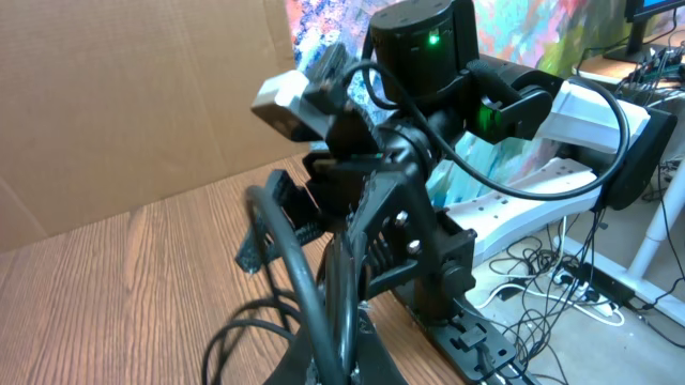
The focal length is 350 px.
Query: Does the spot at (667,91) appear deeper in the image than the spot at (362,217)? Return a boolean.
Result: true
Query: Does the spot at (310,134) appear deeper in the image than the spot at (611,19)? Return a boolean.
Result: false
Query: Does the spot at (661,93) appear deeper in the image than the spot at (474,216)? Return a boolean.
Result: true
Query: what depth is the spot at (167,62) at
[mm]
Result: 667
